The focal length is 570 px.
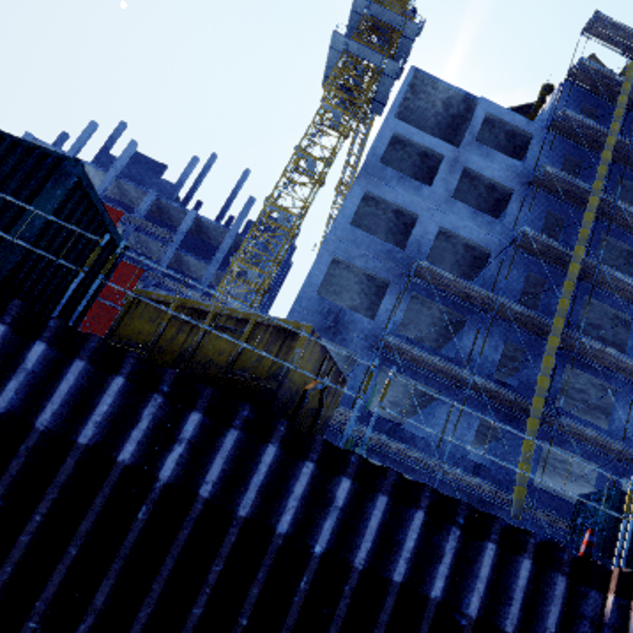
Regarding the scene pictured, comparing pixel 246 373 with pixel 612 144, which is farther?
pixel 612 144

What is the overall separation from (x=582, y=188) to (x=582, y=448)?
12910 mm

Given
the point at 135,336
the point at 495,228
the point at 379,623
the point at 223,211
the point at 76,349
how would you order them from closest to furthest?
1. the point at 379,623
2. the point at 76,349
3. the point at 135,336
4. the point at 495,228
5. the point at 223,211

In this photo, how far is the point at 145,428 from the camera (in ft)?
22.0

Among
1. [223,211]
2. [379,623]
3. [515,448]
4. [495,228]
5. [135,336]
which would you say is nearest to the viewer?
[379,623]

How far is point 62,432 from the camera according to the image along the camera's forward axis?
22.0ft

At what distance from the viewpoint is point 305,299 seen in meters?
25.2

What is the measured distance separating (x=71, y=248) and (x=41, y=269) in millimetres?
700

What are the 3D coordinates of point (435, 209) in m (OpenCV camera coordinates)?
(5.95, -5.14, 28.08)

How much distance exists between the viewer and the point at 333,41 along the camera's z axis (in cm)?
4545

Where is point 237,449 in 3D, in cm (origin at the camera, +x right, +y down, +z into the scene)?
(-94, 165, 683)

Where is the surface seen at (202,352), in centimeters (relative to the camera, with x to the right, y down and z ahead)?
(-176, 60, 895)

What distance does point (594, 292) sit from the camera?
27626 mm

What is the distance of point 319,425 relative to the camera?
30.2 feet

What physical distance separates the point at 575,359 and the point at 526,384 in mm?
3022

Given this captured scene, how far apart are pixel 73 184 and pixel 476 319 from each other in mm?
20355

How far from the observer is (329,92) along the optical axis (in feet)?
145

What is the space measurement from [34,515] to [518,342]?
2342cm

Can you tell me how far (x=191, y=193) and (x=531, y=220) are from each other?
142 feet

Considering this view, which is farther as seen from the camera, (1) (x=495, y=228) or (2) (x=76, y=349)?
(1) (x=495, y=228)

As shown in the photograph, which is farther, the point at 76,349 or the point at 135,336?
the point at 135,336

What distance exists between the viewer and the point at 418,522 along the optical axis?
671 cm

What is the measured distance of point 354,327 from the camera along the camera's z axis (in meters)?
25.0
